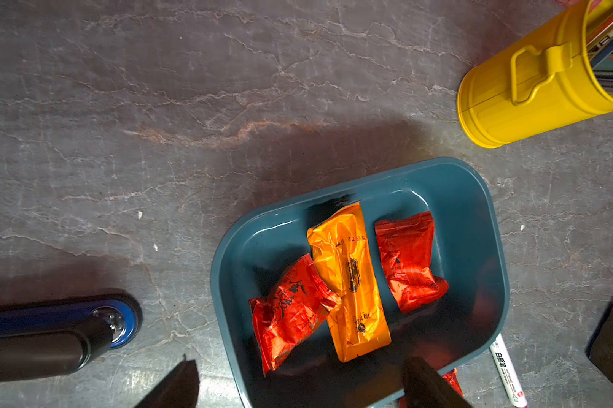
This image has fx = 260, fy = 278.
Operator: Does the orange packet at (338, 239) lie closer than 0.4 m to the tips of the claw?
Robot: Yes
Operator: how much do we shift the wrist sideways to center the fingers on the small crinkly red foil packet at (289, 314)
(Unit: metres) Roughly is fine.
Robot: left: 0.01
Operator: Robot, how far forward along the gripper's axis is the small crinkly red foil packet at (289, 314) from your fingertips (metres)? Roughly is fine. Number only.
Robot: 0.09
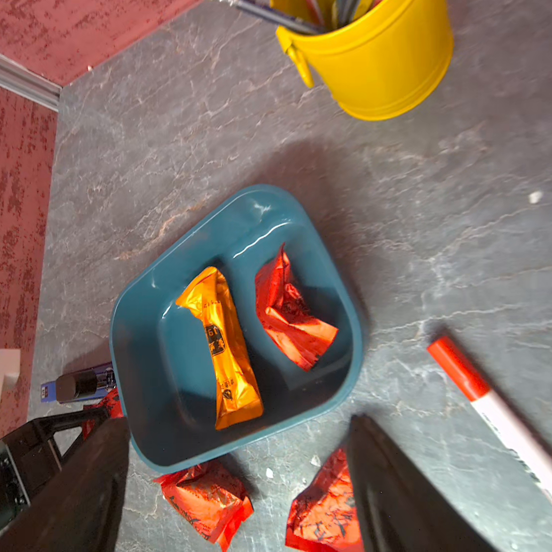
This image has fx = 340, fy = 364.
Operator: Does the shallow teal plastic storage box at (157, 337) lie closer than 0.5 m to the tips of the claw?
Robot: Yes
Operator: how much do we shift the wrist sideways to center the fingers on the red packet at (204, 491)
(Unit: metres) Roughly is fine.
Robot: left: 0.03
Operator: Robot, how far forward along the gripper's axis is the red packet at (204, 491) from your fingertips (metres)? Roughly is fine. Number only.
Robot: 0.11
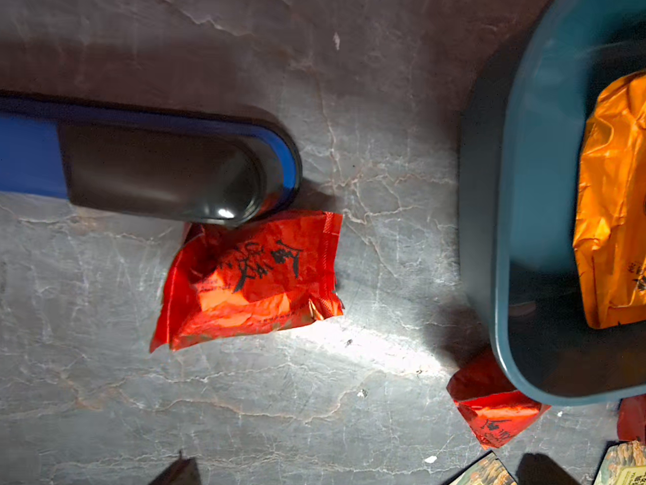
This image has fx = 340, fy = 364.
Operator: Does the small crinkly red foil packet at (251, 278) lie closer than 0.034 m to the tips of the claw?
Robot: No
